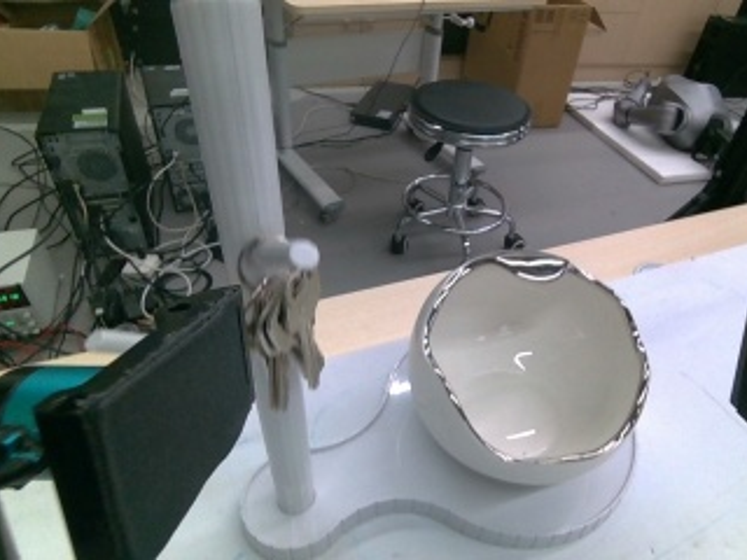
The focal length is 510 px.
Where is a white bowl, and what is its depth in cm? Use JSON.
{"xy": [528, 360], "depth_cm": 34.7}
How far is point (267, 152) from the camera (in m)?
0.138
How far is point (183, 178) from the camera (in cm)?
148.4
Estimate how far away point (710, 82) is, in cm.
287.3
